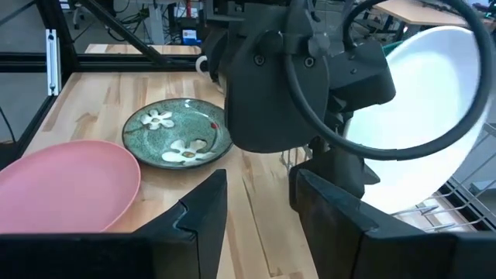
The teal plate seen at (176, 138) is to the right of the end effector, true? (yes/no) no
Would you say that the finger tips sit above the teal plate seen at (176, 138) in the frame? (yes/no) No.
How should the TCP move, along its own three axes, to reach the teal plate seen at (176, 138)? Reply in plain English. Using the gripper's own axes, the move from the fingertips to the teal plate seen at (176, 138) is 147 millimeters left, 114 millimeters down and 359 millimeters forward.
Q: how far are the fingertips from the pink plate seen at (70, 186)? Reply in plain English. The distance separating the pink plate seen at (70, 186) from the fingertips is 393 millimeters.
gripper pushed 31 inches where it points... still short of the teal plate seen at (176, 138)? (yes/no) no
